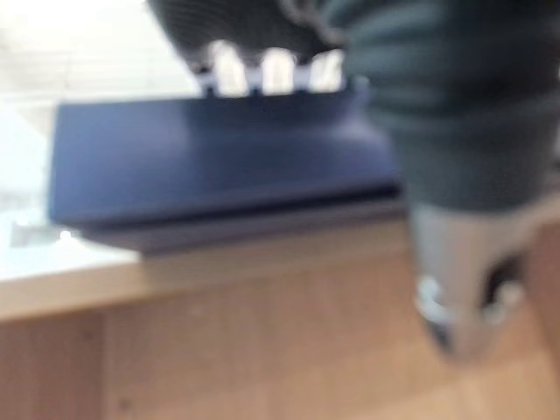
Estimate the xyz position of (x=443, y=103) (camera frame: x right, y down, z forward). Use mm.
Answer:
(27, -21, 47)

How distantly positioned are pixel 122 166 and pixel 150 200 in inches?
0.47

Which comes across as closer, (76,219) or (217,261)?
(76,219)

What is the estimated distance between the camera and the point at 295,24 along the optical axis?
8.4 centimetres

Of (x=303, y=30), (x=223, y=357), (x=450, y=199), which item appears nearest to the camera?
(x=450, y=199)

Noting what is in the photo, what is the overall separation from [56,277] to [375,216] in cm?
12.1

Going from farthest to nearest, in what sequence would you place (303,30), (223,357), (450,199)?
(223,357)
(303,30)
(450,199)

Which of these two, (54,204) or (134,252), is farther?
(134,252)

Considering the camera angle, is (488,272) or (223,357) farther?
(223,357)

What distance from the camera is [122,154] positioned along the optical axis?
2.76 inches

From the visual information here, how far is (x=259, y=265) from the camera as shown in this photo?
10.9 cm

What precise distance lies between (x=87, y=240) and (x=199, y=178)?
0.108 ft

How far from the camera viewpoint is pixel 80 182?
0.219ft

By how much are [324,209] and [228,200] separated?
0.092 feet

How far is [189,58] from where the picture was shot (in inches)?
3.58

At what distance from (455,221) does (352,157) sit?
3.1 centimetres

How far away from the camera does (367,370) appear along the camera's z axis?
32.1 cm

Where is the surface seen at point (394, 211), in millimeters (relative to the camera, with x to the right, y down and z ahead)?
(38, -6, 96)

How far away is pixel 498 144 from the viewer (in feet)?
0.160

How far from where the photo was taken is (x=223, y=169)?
0.072 meters

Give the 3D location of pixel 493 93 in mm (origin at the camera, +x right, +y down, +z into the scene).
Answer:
(34, -22, 45)

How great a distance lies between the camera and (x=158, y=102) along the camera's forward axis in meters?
0.076
